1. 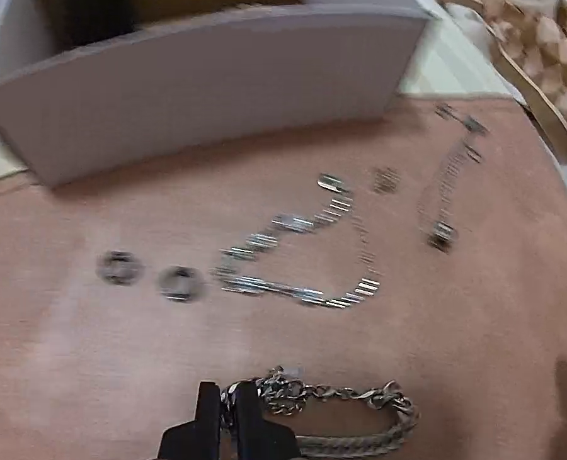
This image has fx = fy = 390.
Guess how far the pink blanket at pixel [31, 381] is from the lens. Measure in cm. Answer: 12.0
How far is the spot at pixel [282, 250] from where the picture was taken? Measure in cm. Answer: 15.7
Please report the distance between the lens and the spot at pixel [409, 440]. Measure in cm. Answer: 13.1
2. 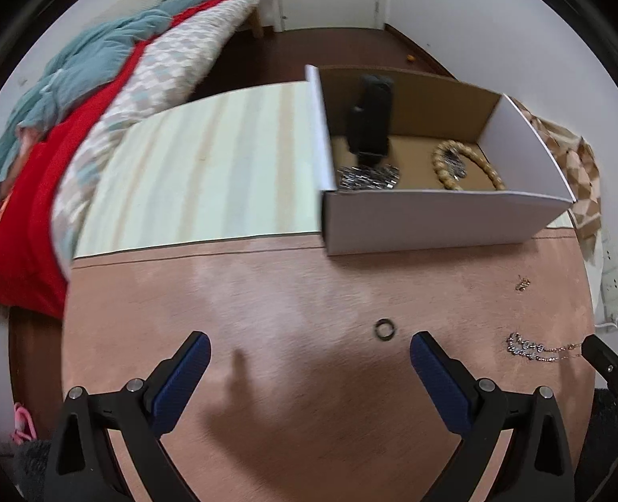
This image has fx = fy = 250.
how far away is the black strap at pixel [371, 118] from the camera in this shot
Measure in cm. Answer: 13.3
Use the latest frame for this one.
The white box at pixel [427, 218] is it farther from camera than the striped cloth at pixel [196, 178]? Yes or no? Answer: no
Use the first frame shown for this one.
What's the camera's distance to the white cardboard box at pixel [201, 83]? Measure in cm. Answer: 13.6
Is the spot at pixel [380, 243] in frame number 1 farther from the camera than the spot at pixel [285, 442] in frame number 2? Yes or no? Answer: yes
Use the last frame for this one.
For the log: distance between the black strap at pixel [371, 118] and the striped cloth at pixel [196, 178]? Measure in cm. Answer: 15.1
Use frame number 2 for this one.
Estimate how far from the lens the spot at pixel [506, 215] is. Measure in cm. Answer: 10.9
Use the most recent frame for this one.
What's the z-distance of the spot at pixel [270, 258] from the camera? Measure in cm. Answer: 15.9
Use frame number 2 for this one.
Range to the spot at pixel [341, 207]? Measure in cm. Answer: 10.2
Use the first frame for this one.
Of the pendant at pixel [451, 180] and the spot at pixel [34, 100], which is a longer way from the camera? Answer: pendant at pixel [451, 180]
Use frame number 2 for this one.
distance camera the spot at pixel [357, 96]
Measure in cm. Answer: 16.1
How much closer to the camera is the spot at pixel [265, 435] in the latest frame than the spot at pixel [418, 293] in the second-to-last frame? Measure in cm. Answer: 4.2
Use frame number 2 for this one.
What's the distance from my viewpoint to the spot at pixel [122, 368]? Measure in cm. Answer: 13.2
